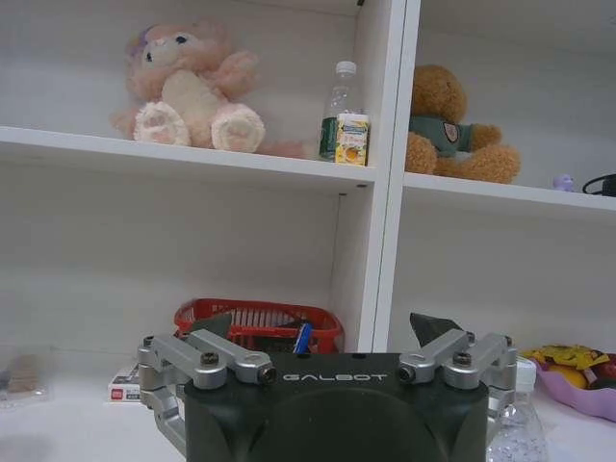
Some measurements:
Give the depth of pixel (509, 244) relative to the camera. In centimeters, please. 74.5
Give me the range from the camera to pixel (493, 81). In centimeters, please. 73.8
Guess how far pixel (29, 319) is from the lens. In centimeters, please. 66.5
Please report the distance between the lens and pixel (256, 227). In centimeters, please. 69.6
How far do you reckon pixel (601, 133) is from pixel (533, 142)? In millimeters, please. 148
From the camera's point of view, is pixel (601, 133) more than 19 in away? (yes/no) Yes.
